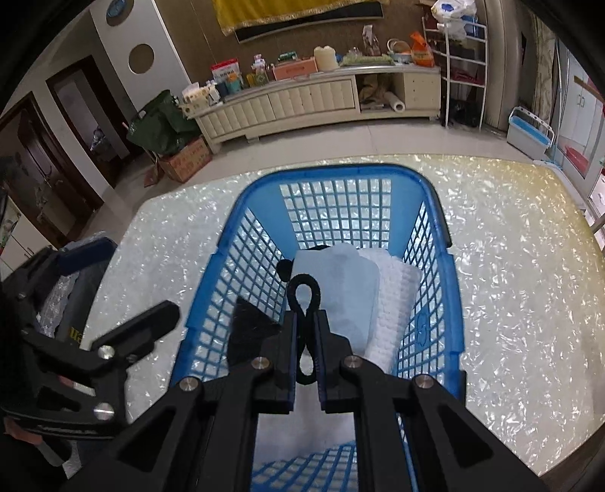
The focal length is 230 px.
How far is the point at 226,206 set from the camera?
42.8 cm

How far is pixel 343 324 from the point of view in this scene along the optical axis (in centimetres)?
15.3

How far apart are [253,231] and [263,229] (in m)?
0.017

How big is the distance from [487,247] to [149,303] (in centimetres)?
54.2

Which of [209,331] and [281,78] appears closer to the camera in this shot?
[209,331]

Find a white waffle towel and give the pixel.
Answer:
(397, 303)

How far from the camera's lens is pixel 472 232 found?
0.264m

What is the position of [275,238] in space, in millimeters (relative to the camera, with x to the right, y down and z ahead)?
(-29, -21, 241)

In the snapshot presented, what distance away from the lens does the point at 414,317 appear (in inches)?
6.43

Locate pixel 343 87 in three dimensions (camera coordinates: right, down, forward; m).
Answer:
(0.246, -1.049, 1.136)

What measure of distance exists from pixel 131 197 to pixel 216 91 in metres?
1.332

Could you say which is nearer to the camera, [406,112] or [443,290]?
[443,290]

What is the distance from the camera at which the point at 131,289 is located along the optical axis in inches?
14.68

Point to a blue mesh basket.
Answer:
(340, 171)

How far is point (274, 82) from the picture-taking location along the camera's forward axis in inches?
44.23

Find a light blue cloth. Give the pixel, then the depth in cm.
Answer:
(340,282), 17.2 cm

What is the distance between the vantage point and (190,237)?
1.336 feet

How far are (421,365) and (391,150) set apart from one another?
1.250m

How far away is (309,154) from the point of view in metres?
1.242

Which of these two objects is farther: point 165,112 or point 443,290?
point 165,112
